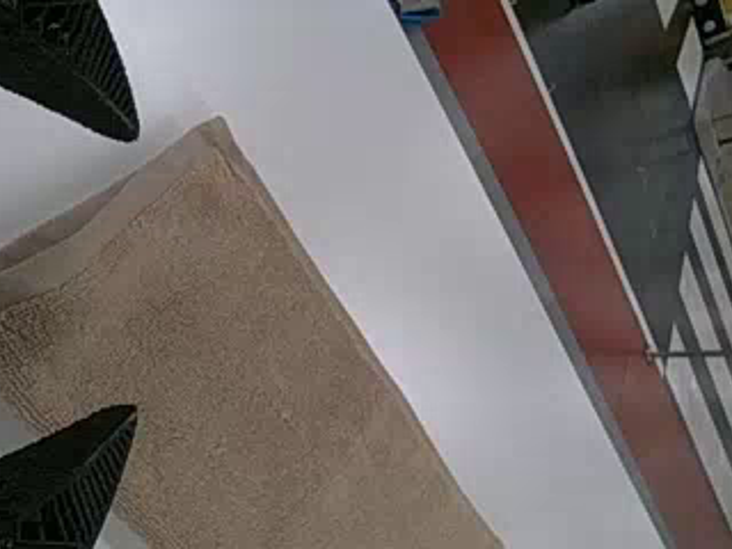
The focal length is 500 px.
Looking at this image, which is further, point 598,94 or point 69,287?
point 598,94

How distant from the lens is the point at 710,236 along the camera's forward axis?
16.040 feet

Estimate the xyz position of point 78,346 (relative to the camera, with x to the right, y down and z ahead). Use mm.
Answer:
(-128, 32, 213)

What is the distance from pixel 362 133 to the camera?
37.3 cm

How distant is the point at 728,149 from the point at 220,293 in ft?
24.63

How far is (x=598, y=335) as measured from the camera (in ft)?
9.08

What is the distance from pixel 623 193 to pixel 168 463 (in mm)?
3683

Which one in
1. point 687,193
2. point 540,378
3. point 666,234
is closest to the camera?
point 540,378

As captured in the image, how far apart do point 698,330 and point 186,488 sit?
4.68 m

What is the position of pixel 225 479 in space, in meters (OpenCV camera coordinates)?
(-0.074, 0.107, 0.255)

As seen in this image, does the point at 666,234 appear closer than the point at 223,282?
No

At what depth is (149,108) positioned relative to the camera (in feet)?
0.83

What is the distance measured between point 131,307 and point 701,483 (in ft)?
14.28

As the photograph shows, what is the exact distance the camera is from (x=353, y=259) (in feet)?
1.14

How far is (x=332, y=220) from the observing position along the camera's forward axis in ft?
1.11

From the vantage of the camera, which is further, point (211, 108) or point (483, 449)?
point (483, 449)

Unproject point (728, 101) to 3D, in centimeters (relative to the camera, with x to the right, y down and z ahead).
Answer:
(446.5, -213.6, 631.3)

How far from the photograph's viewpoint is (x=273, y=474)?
0.28 m

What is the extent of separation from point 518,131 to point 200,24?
2.41 m

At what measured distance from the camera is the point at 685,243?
4214mm

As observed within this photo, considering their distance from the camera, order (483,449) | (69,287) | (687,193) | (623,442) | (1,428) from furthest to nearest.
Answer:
(687,193), (623,442), (483,449), (69,287), (1,428)

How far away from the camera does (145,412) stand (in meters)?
0.23

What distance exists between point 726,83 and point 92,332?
813.6 cm
